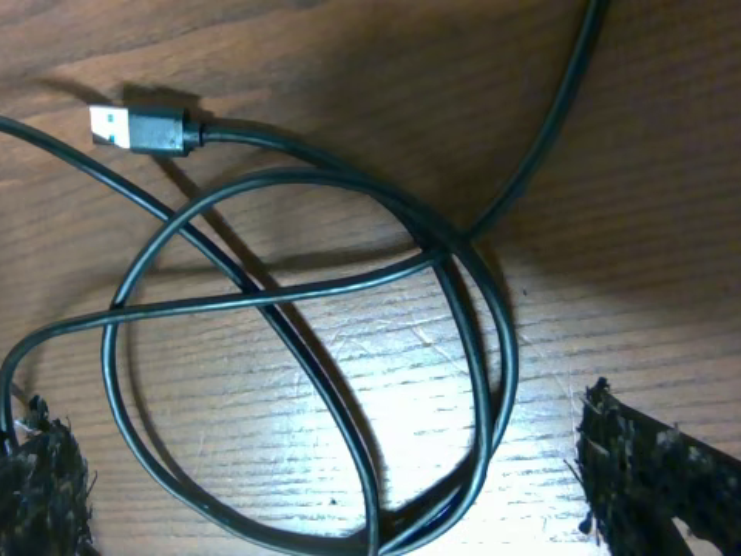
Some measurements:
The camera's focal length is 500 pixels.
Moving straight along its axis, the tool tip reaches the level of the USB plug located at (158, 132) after 8.3 centimetres.
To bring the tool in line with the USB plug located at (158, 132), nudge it left.
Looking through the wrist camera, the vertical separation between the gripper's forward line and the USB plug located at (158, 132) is 4.8 centimetres up.
